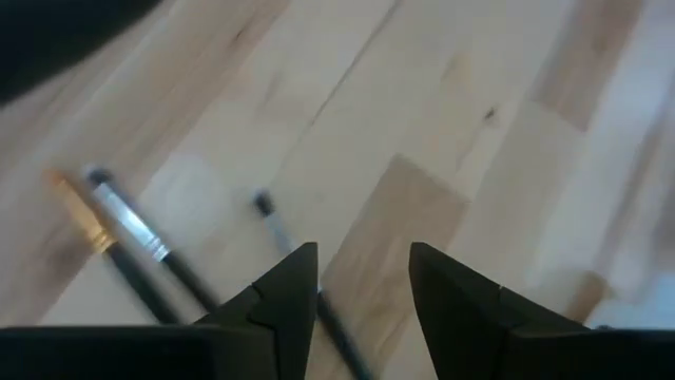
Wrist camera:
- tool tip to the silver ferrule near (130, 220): 107 mm
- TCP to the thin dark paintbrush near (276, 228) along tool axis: 45 mm
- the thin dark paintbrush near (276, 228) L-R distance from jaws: left: 39 mm
